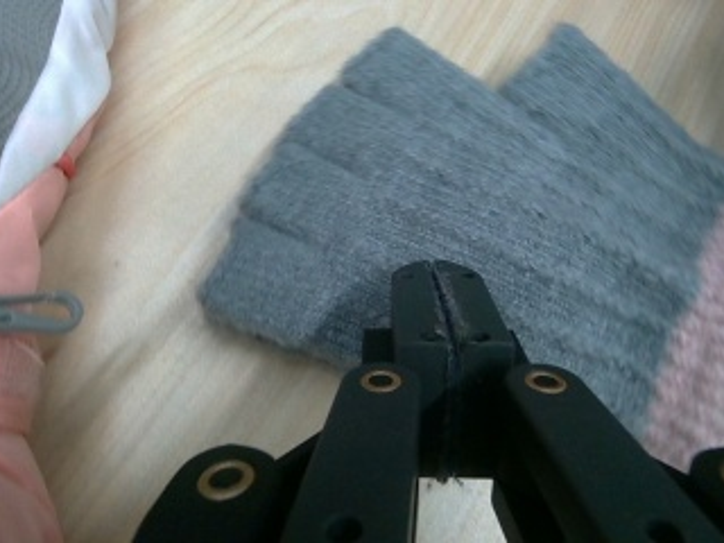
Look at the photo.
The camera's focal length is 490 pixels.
Q: does the camera sit more than 60 millimetres from the point at (254, 281)
(Y/N)
A: Y.
Q: does the camera sit more than 50 millimetres from the point at (93, 351)
(Y/N)
A: Y.
Q: does the camera sit more than 300 millimetres from the point at (347, 82)
(Y/N)
A: N.
Q: does the camera sit more than 29 millimetres from the point at (254, 458)
(Y/N)
A: Y.
Q: does the camera sit more than 62 millimetres from the point at (227, 349)
(Y/N)
A: Y.
